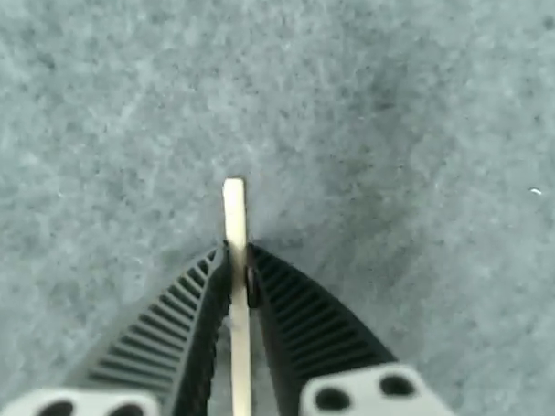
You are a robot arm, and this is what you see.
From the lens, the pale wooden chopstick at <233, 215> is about 12.4 cm away.
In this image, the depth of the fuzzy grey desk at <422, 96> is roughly 13.9 cm.
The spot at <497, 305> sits 16.5 cm from the camera.
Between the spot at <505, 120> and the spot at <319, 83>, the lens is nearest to the spot at <319, 83>.
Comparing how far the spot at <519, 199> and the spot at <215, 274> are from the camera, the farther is the spot at <519, 199>.
